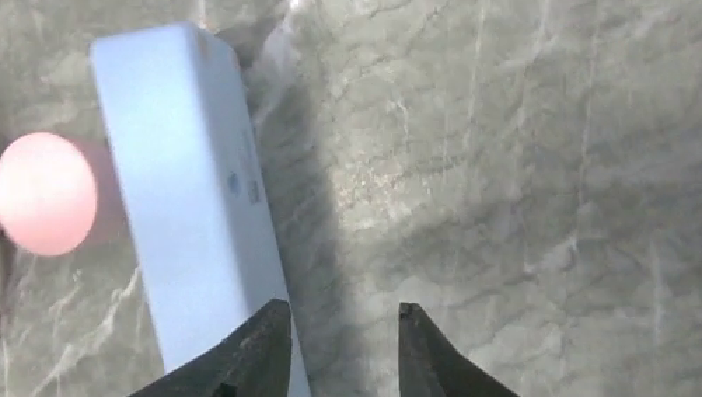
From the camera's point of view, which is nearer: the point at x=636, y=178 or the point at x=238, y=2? The point at x=636, y=178.
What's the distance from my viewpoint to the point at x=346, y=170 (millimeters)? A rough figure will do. 190 mm.
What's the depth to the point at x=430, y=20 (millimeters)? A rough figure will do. 177 mm.
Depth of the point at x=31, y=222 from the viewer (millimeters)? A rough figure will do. 180 mm.
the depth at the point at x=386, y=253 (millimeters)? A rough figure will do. 189 mm.
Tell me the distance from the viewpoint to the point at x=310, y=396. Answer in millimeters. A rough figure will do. 195 mm.
